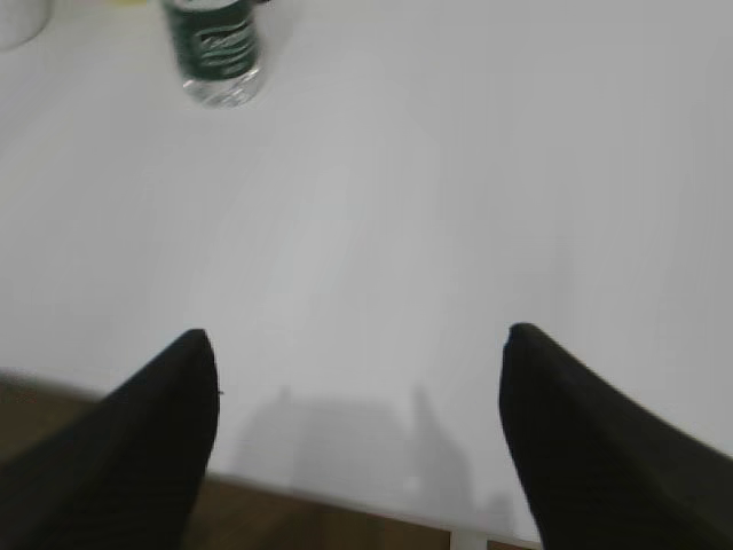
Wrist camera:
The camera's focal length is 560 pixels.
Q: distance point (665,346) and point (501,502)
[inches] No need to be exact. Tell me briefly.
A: 5 inches or so.
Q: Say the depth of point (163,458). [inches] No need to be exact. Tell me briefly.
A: 4 inches.
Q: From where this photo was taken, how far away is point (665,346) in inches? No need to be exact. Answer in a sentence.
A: The camera is 12 inches from point (665,346).
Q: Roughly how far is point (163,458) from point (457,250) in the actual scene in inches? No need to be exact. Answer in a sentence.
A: The distance is about 11 inches.
